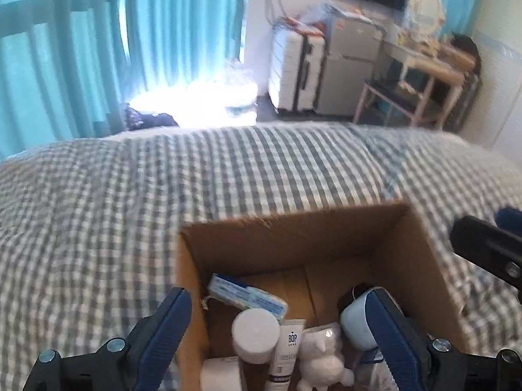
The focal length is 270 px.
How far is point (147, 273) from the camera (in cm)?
27.5
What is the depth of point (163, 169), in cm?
37.5
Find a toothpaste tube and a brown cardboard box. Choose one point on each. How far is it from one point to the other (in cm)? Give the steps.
Toothpaste tube: pixel (222, 288), depth ≈ 23.4 cm
Brown cardboard box: pixel (306, 257), depth ≈ 28.8 cm
Gap across the image ≈ 8.4 cm
Depth gap = 28.8 - 23.4 = 5.4 cm
Straight-line distance = √(gap across the image² + depth gap²) = √(8.4² + 5.4²) = 10.0 cm
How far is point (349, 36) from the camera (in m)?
1.47
